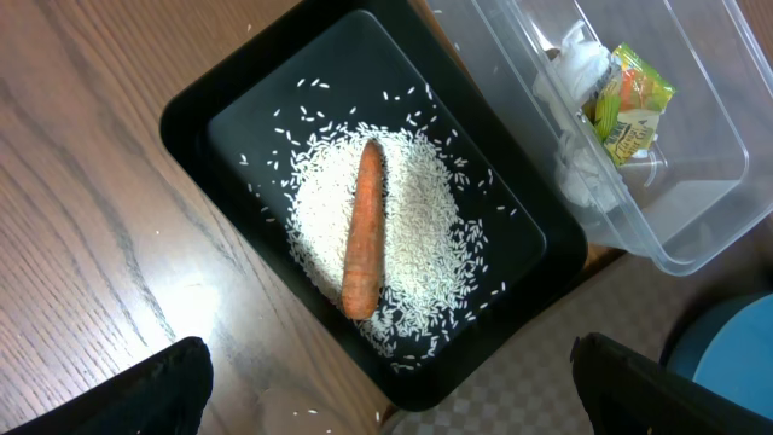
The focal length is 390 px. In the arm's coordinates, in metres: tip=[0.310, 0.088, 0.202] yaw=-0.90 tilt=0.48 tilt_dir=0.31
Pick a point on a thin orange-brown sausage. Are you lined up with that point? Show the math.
Thin orange-brown sausage: pixel (361, 230)
Where the gripper would land: (337, 259)
Offset right in the image ≈ 0.016 m
Offset up in the image ≈ 0.023 m
Image right, in the arm's axes = (cos(yaw), sin(yaw)) = (cos(-0.90), sin(-0.90)) = (0.622, -0.783)
Image up, in the arm's axes = (-sin(yaw), cos(yaw)) = (0.783, 0.622)
Move = offset right × image right + offset up × image up = 0.016 × (0.622, -0.783) + 0.023 × (0.783, 0.622) = (0.028, 0.002) m
Goal = tip + move = (0.310, 0.088) + (0.028, 0.002) = (0.338, 0.090) m
Length of the move = √(0.028² + 0.002²) = 0.028 m
Lined up (within 0.02 m)? 0.028 ≥ 0.02, so no
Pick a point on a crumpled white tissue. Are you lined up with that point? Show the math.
Crumpled white tissue: pixel (580, 181)
Where the gripper would land: (337, 259)
Offset right in the image ≈ 0.167 m
Offset up in the image ≈ 0.060 m
Image right, in the arm's axes = (cos(yaw), sin(yaw)) = (cos(-0.90), sin(-0.90)) = (0.622, -0.783)
Image up, in the arm's axes = (-sin(yaw), cos(yaw)) = (0.783, 0.622)
Move = offset right × image right + offset up × image up = 0.167 × (0.622, -0.783) + 0.060 × (0.783, 0.622) = (0.151, -0.093) m
Goal = tip + move = (0.310, 0.088) + (0.151, -0.093) = (0.461, -0.005) m
Length of the move = √(0.151² + (-0.093)²) = 0.177 m
Lined up (within 0.02 m)? 0.177 ≥ 0.02, so no
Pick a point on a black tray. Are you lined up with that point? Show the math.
Black tray: pixel (193, 109)
Where the gripper would land: (337, 259)
Offset right in the image ≈ -0.099 m
Offset up in the image ≈ 0.104 m
Image right, in the arm's axes = (cos(yaw), sin(yaw)) = (cos(-0.90), sin(-0.90)) = (0.622, -0.783)
Image up, in the arm's axes = (-sin(yaw), cos(yaw)) = (0.783, 0.622)
Move = offset right × image right + offset up × image up = -0.099 × (0.622, -0.783) + 0.104 × (0.783, 0.622) = (0.020, 0.142) m
Goal = tip + move = (0.310, 0.088) + (0.020, 0.142) = (0.330, 0.230) m
Length of the move = √(0.020² + 0.142²) = 0.143 m
Lined up (within 0.02 m)? 0.143 ≥ 0.02, so no
